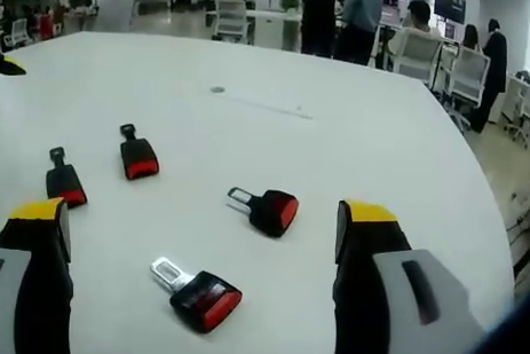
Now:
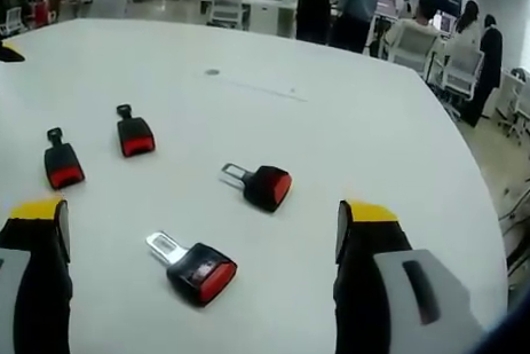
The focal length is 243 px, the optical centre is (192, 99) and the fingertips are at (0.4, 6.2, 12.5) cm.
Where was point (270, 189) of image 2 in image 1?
[277, 215]
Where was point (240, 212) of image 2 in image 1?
[246, 238]
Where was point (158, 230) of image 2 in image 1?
[162, 256]
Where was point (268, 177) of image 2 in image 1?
[274, 201]
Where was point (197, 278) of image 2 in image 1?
[201, 307]
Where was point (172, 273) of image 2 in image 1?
[175, 300]
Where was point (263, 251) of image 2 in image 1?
[269, 277]
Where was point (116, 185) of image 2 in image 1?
[119, 208]
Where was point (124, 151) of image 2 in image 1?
[127, 174]
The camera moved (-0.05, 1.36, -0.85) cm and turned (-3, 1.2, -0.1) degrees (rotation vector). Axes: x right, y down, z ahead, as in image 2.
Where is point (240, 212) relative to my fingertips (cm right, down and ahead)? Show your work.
Same point in image 1: (246, 238)
Lens distortion: too large to triangulate
Depth by eye ≈ 26.8 cm
Right of the camera ≈ 5.8 cm
Down from the camera ≈ 13.7 cm
From the fingertips = (right, down, depth) - fingertips = (5.8, 13.7, 26.8) - (0.4, 6.2, 12.5) = (5.4, 7.5, 14.3) cm
Between the fingers? no
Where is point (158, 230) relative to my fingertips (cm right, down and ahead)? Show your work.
Same point in image 1: (162, 256)
Lens distortion: too large to triangulate
Depth by eye ≈ 24.3 cm
Right of the camera ≈ -3.9 cm
Down from the camera ≈ 14.8 cm
From the fingertips = (right, down, depth) - fingertips = (-3.9, 14.8, 24.3) - (0.4, 6.2, 12.5) = (-4.3, 8.6, 11.8) cm
Between the fingers? no
